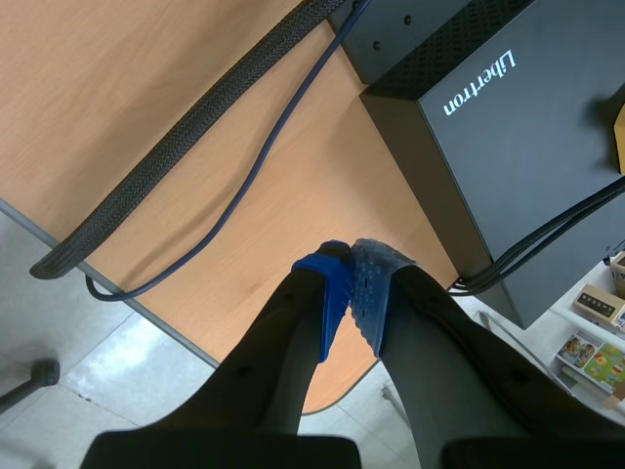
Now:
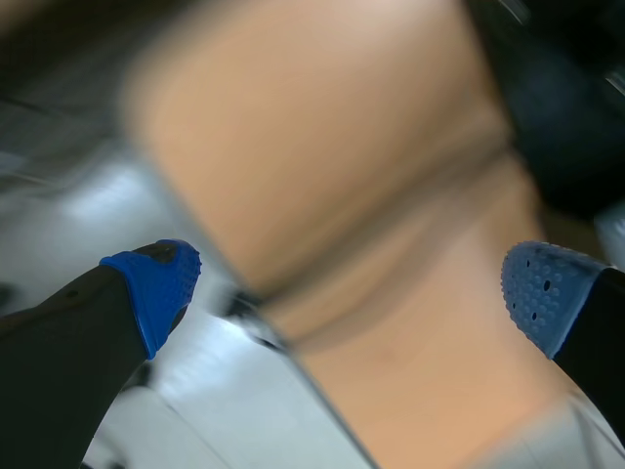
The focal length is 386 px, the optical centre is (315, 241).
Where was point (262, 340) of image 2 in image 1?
hidden
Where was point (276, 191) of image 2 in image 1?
[14, 95]
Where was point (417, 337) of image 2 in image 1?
[252, 245]
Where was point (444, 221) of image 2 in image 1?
[246, 107]
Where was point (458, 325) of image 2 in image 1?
[293, 223]
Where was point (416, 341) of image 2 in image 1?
[252, 249]
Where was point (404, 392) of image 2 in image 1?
[256, 306]
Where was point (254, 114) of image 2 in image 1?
out of view
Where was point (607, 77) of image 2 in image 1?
out of view
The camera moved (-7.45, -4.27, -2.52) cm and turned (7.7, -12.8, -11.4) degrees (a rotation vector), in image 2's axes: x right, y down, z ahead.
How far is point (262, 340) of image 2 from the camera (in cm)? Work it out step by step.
Same point in image 1: hidden, so can't triangulate
Estimated depth ≈ 109.8 cm
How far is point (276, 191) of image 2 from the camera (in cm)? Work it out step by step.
Same point in image 1: (14, 95)
Lens distortion: small
Corrected for the turn = (14, 95) rotated by (-7.7, 12.8, 11.4) degrees = (166, 126)
Disparity in x = 166 − 276 = -110 px
Pixels from centre = 166 − 315 = -149 px
Depth = (focal length × move right − pixels from centre × move ahead) ÷ disparity = (386 × (-7.45) − (-149) × (-2.52)) ÷ (-110) = (-2875.7 − 375.48) ÷ (-110) = -3251.18 ÷ (-110) = 29.6 cm
